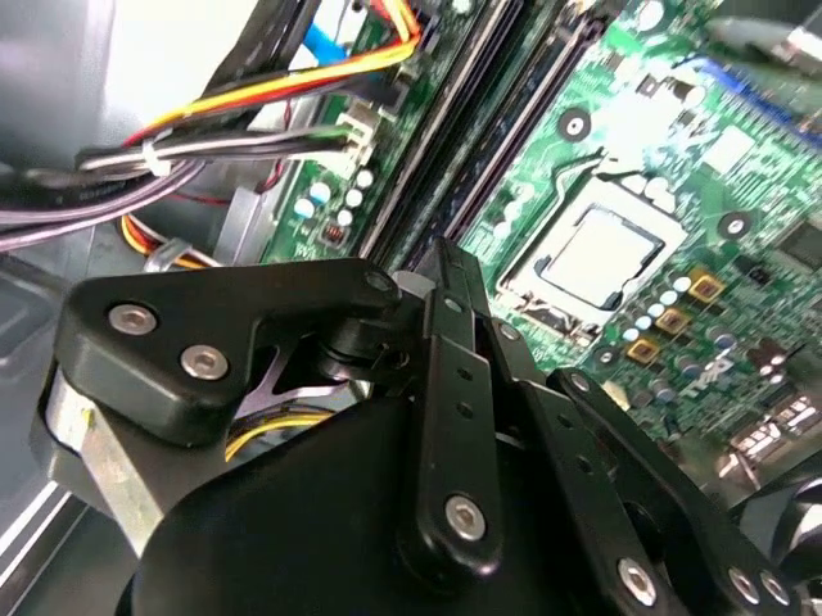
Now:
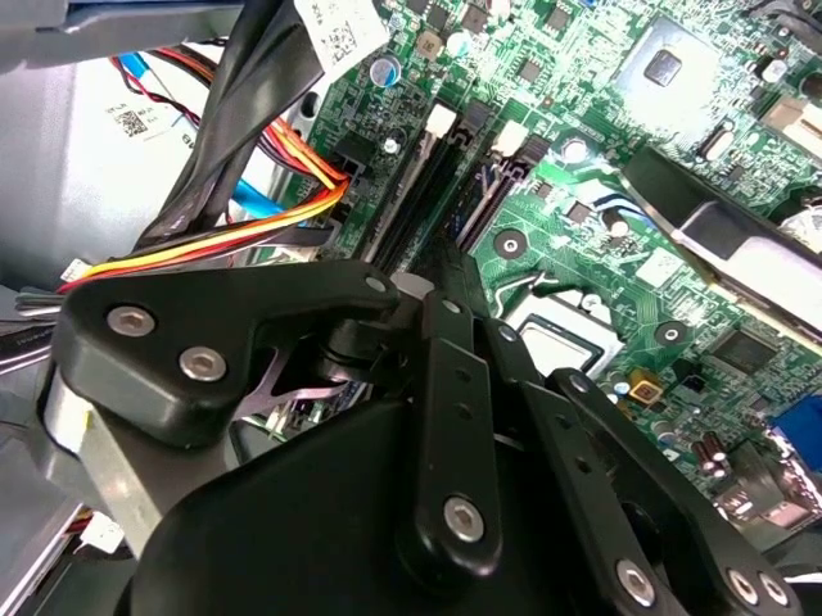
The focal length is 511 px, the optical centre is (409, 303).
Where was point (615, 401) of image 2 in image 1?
[672, 302]
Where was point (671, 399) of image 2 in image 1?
[729, 301]
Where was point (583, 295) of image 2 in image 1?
[647, 182]
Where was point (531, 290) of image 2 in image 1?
[594, 175]
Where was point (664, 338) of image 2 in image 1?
[727, 230]
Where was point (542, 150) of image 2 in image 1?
[624, 0]
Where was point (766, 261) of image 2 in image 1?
out of view
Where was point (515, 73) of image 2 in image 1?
out of view
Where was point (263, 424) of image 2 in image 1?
hidden
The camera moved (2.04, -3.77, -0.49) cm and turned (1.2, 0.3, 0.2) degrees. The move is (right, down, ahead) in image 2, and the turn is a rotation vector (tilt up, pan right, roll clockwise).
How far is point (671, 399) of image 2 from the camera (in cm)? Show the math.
Match in image 1: (729, 301)
Lens distortion: small
Without the rotation = (729, 301) rotated by (-1.2, -0.3, -0.2) degrees = (725, 311)
Parallax in y = 311 - 399 = -88 px
Pixels from centre = 311 - 303 = 8 px
Depth = (focal length * move down - pixels from centre * move ahead) / parallax = (511 * (-3.77) - 8 * (-0.49)) / (-88) = (-1926.47 - (-3.92)) / (-88) = -1922.55 / (-88) = 21.8 cm
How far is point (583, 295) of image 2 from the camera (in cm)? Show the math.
Match in image 1: (647, 182)
Lens distortion: small
Without the rotation = (647, 182) rotated by (-1.2, -0.3, -0.2) degrees = (642, 193)
Parallax in y = 193 - 295 = -102 px
Pixels from centre = 193 - 303 = -110 px
Depth = (focal length * move down - pixels from centre * move ahead) / parallax = (511 * (-3.77) - (-110) * (-0.49)) / (-102) = (-1926.47 - 53.9) / (-102) = -1980.37 / (-102) = 19.4 cm
